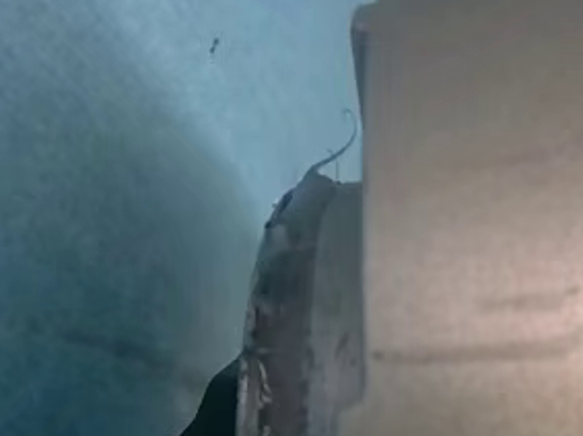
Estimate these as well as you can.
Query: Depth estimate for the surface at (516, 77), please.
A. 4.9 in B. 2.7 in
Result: B
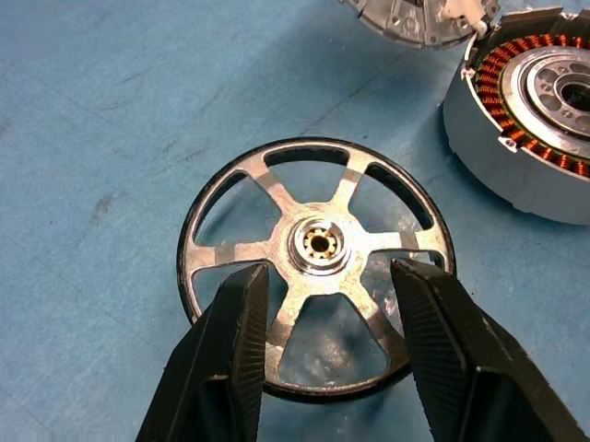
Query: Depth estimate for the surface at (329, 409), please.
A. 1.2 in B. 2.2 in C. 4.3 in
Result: C
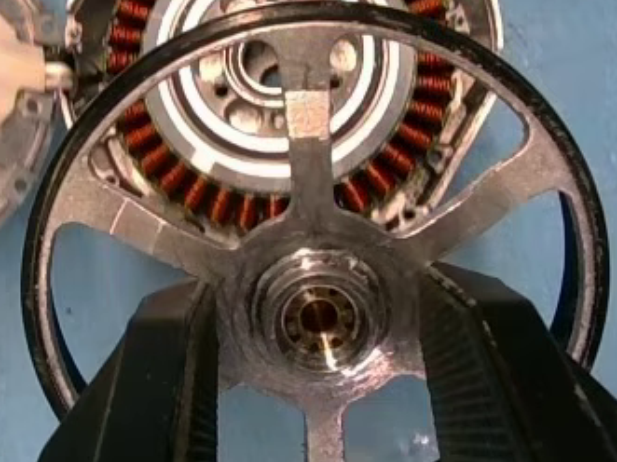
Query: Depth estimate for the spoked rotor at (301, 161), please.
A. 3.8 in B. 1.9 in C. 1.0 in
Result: A
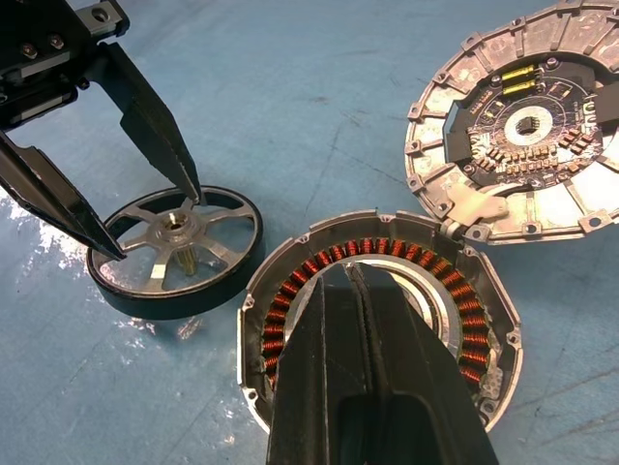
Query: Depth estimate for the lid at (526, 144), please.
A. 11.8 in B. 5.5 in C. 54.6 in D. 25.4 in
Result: B
